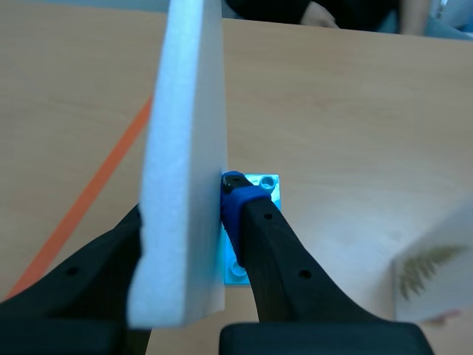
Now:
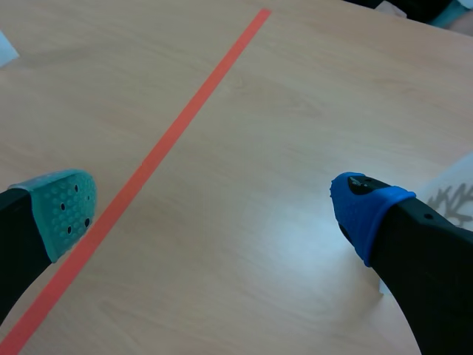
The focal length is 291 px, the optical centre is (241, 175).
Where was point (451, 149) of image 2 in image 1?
[410, 168]
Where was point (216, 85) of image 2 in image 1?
[130, 140]
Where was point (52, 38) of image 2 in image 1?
out of view
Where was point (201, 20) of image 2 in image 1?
[117, 70]
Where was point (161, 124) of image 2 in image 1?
[64, 199]
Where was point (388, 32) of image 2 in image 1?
[321, 46]
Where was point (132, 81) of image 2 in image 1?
[36, 152]
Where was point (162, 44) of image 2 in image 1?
[73, 104]
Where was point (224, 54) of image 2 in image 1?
[140, 103]
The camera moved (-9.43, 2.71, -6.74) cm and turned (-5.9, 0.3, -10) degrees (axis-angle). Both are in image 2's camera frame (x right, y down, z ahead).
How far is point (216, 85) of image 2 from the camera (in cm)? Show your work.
In image 1: (130, 140)
Lens distortion: small
With the camera's turn undone = (130, 140) rotated by (5.9, -0.3, 10) degrees = (136, 90)
Disparity in x = 136 - 216 = -80 px
Pixels from centre = 136 - 241 = -105 px
Depth = (focal length × move right - pixels from centre × move ahead) / disparity = (291 × (-9.43) - (-105) × (-6.74)) / (-80) = (-2744.13 - 707.7) / (-80) = -3451.83 / (-80) = 43.1 cm
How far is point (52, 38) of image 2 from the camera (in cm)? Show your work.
In image 1: out of view, so can't triangulate
Estimated depth ≈ 48.0 cm
